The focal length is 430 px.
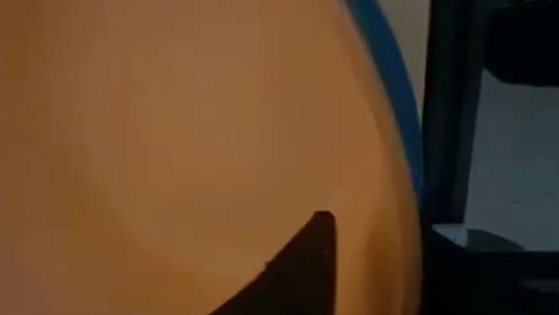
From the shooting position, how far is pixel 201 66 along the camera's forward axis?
144 millimetres

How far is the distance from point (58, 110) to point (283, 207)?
0.087 m

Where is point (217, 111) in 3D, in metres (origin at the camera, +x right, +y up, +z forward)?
(-0.020, 0.015, 0.147)

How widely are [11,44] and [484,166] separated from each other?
0.585 ft

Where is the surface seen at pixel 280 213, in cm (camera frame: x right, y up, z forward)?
(0.1, -1.8, 13.8)

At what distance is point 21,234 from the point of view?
0.147 meters

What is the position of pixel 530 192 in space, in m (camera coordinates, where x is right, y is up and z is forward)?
(0.108, -0.015, 0.174)

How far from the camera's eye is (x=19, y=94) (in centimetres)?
15.1

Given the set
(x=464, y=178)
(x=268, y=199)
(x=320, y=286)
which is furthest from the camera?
(x=464, y=178)

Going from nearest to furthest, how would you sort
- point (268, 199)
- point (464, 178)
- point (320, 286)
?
point (320, 286) < point (268, 199) < point (464, 178)

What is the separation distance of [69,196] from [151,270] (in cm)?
3.9

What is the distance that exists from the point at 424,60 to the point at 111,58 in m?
0.113

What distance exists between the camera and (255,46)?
0.132 metres

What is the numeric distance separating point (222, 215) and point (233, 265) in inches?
0.68

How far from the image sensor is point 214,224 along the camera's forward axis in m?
0.151

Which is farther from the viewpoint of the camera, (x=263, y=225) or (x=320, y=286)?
(x=263, y=225)

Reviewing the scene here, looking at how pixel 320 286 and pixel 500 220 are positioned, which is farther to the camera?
pixel 500 220

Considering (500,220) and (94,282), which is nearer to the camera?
(94,282)

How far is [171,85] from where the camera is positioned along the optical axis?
0.494 ft

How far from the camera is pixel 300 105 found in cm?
12.8

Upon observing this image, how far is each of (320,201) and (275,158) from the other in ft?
0.075

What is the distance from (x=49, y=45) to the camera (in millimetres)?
150

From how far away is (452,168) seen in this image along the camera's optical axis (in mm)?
174
